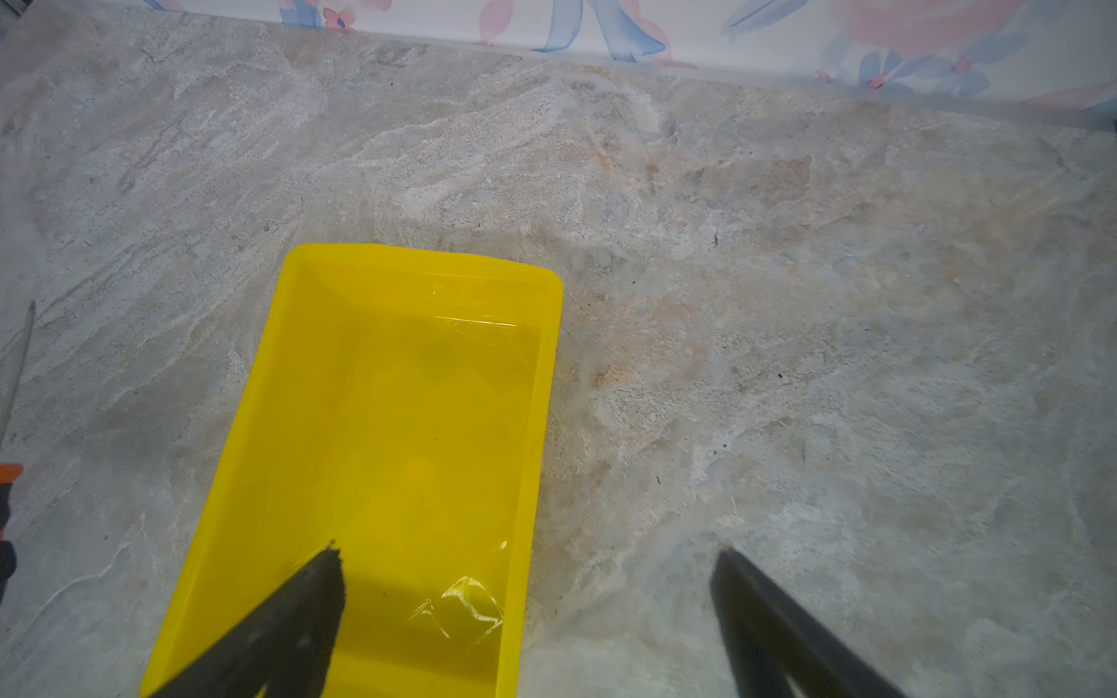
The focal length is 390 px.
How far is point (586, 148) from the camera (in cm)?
35.5
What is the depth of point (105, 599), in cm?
26.9
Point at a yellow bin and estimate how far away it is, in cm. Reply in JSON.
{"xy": [381, 454], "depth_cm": 28.3}
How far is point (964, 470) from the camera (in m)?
0.26
